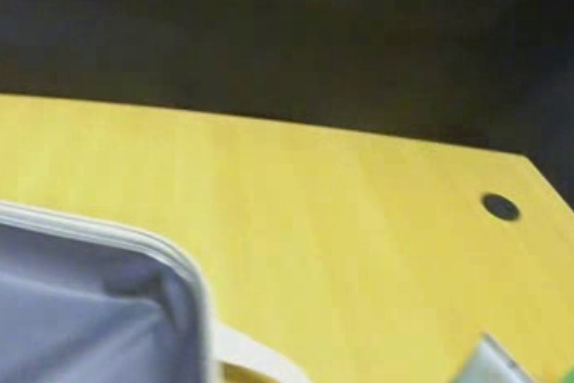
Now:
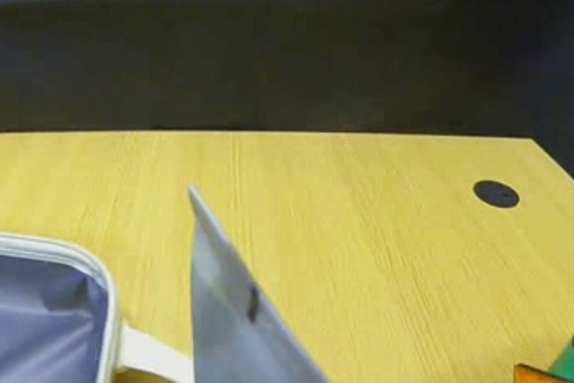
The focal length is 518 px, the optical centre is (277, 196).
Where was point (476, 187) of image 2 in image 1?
[483, 199]
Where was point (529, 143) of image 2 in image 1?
[524, 160]
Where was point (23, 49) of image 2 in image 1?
[64, 15]
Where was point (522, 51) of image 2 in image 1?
[536, 77]
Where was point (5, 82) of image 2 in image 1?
[37, 47]
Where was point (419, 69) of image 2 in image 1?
[444, 83]
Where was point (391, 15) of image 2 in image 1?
[431, 30]
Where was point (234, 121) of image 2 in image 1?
[263, 112]
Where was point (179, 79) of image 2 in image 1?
[219, 65]
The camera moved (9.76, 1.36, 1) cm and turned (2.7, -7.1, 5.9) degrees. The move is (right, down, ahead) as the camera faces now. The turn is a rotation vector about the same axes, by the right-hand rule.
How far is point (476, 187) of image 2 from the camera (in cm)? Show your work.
Match in image 1: (483, 199)
Lens distortion: too large to triangulate
Estimated depth ~ 54.8 cm
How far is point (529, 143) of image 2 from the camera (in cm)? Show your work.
Match in image 1: (524, 160)
Lens distortion: too large to triangulate
Estimated depth ~ 66.2 cm
